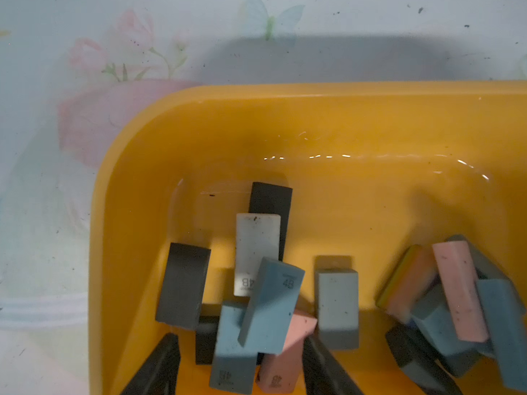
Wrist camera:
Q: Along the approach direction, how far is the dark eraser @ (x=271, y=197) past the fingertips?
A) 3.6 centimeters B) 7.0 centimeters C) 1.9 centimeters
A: B
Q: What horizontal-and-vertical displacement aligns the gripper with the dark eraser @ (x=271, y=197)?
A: right 1.8 centimeters; up 1.8 centimeters
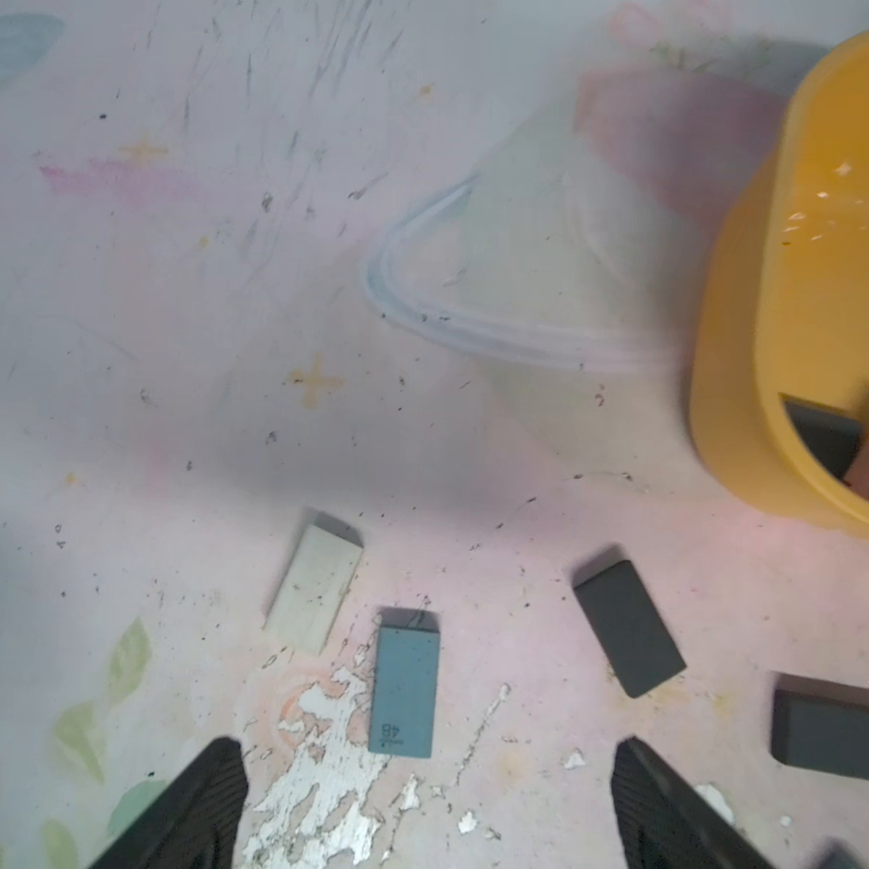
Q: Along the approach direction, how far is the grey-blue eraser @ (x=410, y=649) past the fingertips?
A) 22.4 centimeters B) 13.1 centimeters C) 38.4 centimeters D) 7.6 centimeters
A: D
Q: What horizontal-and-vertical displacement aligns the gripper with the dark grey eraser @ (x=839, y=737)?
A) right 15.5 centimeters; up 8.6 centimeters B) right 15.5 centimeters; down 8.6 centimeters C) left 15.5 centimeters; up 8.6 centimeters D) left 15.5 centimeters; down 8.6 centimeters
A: B
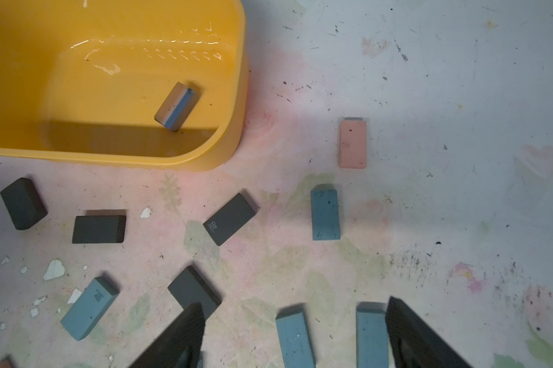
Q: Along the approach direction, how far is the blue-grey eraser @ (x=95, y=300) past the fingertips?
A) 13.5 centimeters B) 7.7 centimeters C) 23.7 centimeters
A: B
